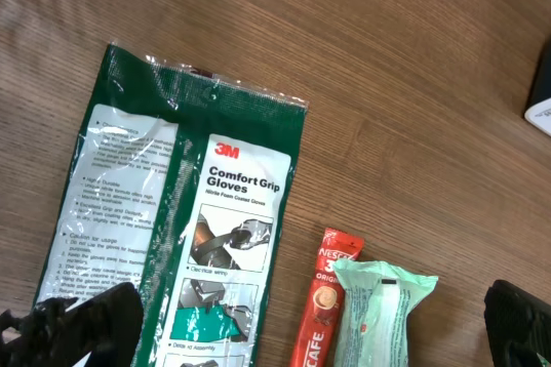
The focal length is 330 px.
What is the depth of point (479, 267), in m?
0.309
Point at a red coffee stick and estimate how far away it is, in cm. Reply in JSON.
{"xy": [341, 244], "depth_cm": 25.1}
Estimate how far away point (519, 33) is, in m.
0.340
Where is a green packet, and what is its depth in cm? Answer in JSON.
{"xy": [184, 162], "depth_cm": 21.2}
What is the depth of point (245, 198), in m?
0.224
